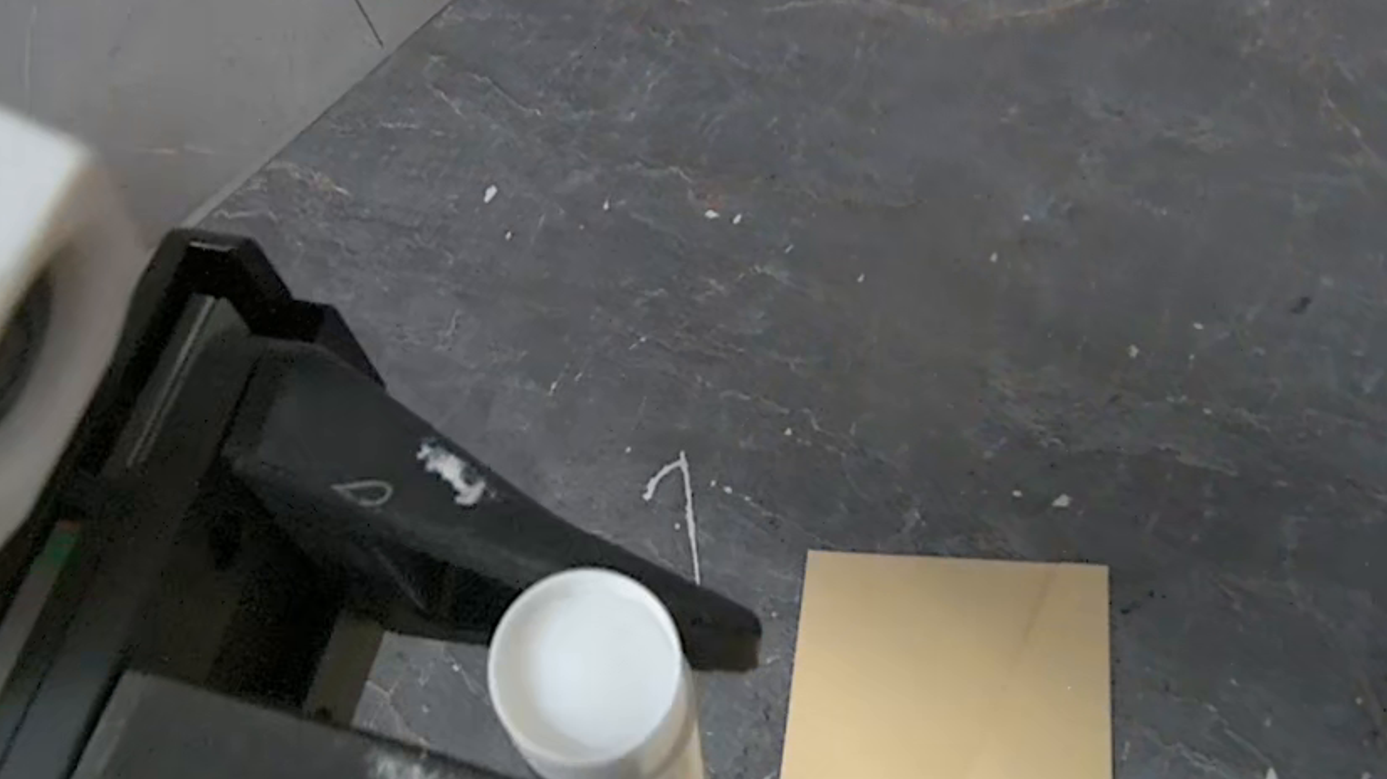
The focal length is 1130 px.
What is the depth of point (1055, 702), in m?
0.39
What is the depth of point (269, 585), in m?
0.18
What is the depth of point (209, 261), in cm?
17.7
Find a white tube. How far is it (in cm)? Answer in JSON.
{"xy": [588, 675], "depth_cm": 13.9}
